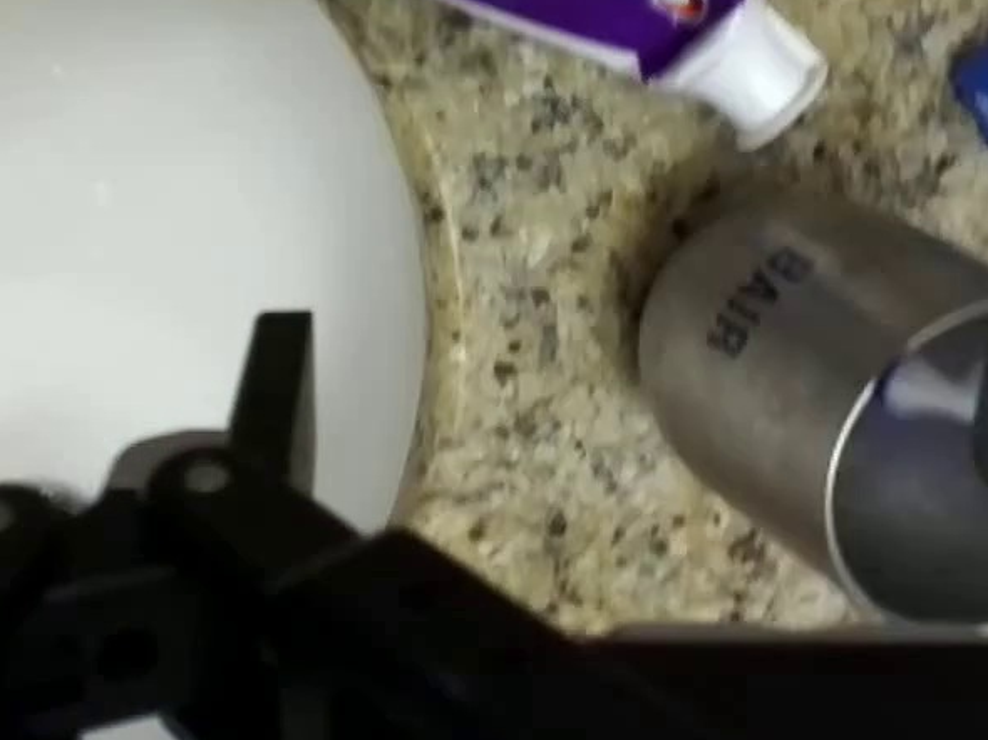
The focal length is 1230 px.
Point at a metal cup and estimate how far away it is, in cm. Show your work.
Position in the image: (816, 317)
Endpoints: (800, 555), (958, 250)
Span in pixels = sqrt((958 - 800)^2 + (555 - 250)^2) = 343 px
True span: about 7.6 cm
Depth = focal length * true span / span in pixels = 1230 * 7.6 / 343 = 27.3 cm
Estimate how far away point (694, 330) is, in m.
0.31
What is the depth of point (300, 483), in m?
0.13
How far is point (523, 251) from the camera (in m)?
0.34
